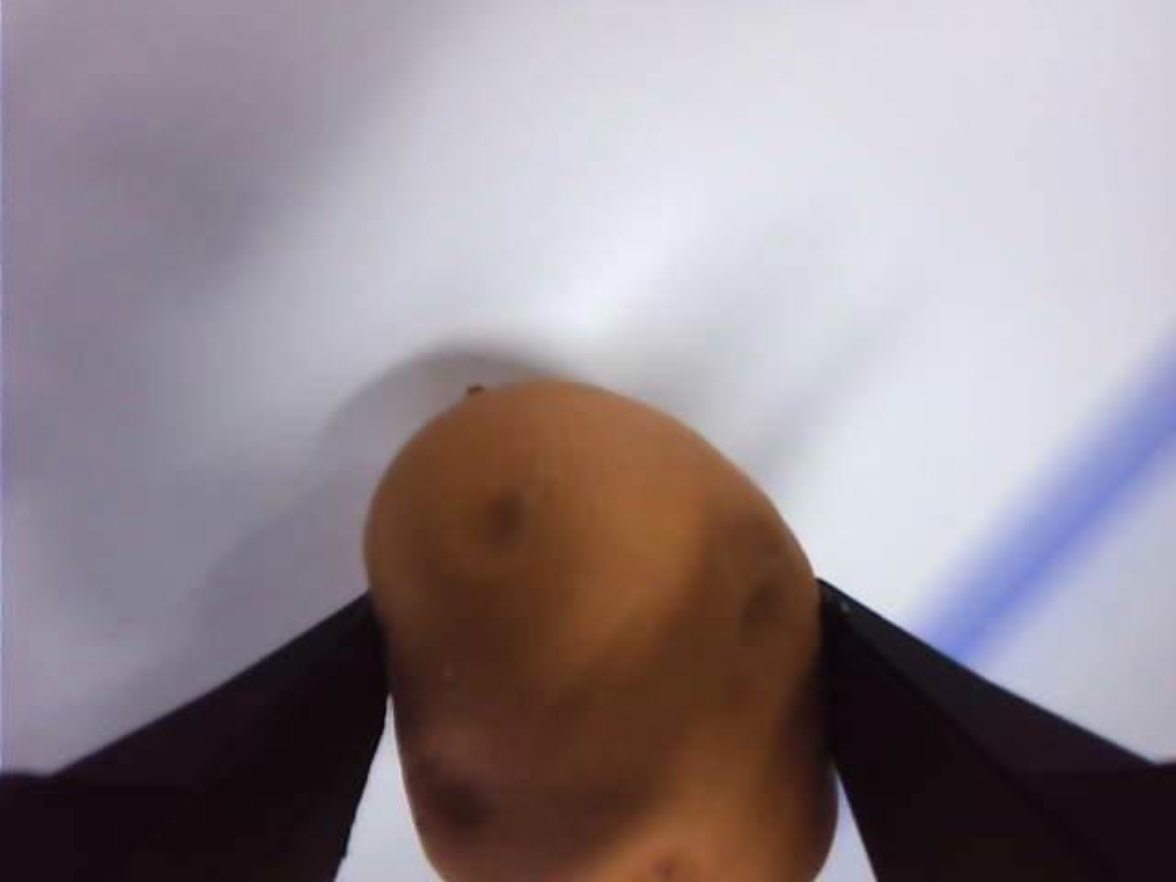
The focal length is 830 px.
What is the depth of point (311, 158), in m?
0.146
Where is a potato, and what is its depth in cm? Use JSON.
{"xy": [594, 596], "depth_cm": 9.6}
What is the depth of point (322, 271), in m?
0.150
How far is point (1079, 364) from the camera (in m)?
0.192
